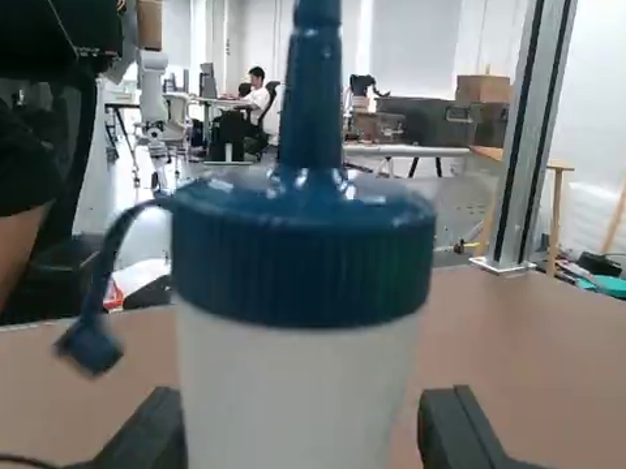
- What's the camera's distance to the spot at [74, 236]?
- Approximately 0.88 m.
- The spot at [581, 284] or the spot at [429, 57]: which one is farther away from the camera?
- The spot at [429, 57] is further.
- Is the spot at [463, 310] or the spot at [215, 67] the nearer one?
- the spot at [463, 310]
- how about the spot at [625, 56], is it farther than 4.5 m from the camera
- No
